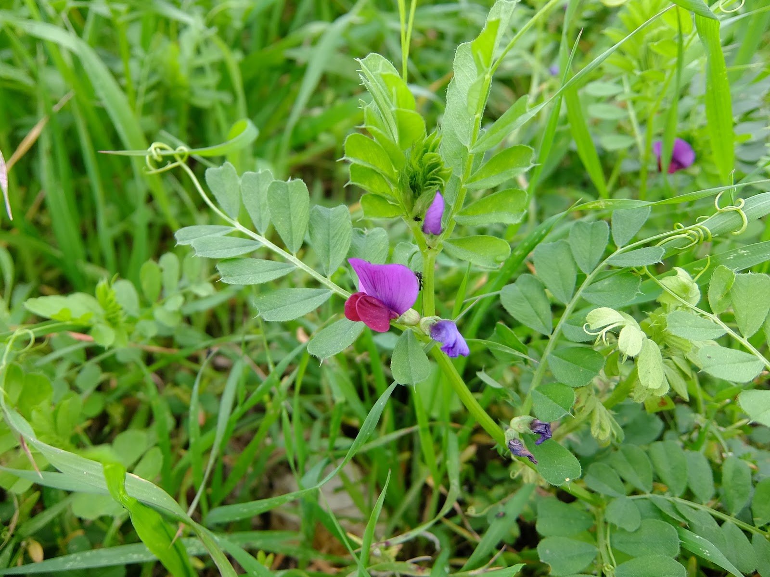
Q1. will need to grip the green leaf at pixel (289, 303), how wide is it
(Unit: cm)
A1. 0.8 centimeters

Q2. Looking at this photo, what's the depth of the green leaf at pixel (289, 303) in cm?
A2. Approximately 21.7 centimeters.

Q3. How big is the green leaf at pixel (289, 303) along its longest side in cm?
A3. It's about 1.9 centimeters long.

